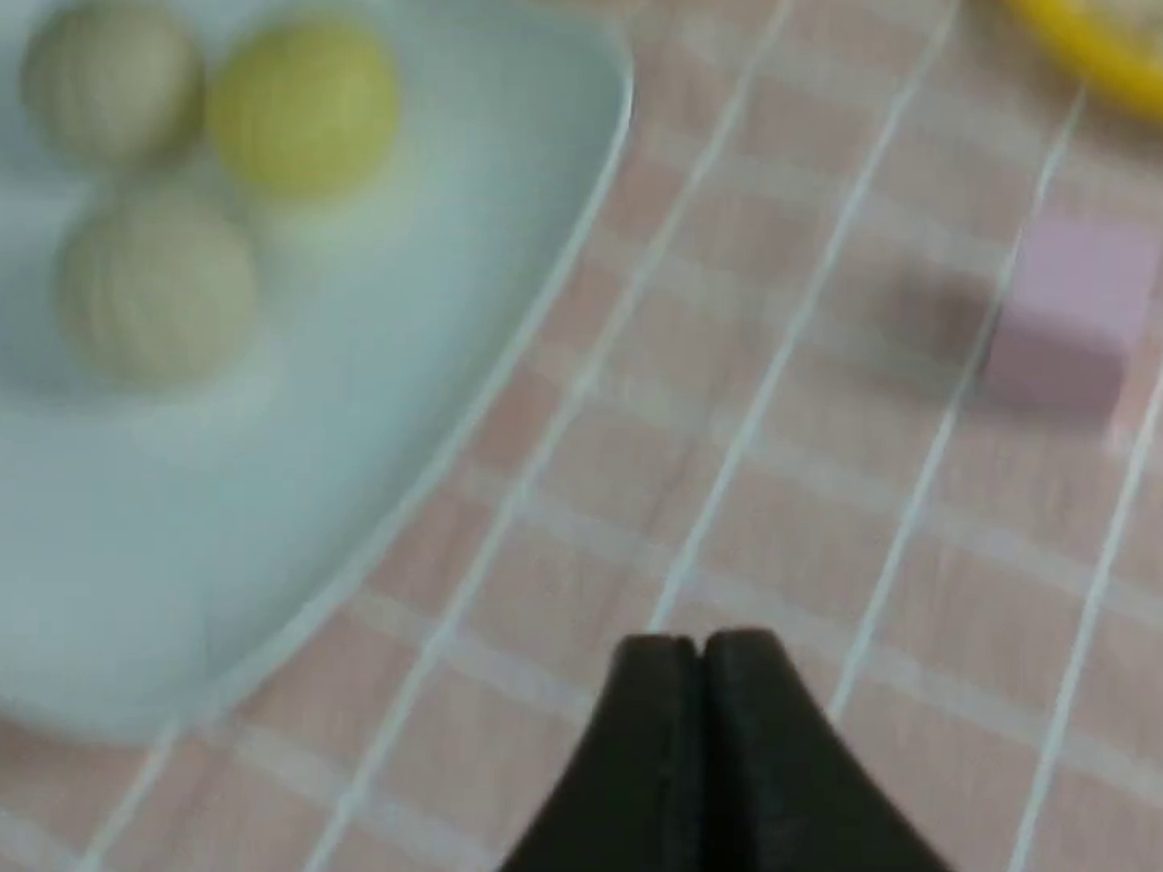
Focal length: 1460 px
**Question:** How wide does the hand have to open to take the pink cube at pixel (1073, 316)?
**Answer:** 0.034 m

